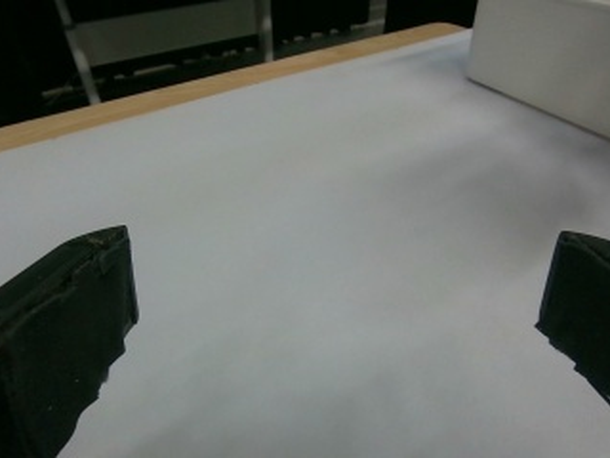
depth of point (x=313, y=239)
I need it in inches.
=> 10.0 in.
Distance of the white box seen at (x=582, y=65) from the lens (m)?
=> 0.336 m.
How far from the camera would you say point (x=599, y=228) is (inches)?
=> 10.3 in.
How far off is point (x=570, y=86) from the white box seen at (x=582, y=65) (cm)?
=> 1.8 cm.
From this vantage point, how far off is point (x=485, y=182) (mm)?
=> 299 mm.
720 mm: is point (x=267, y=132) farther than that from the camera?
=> Nope.
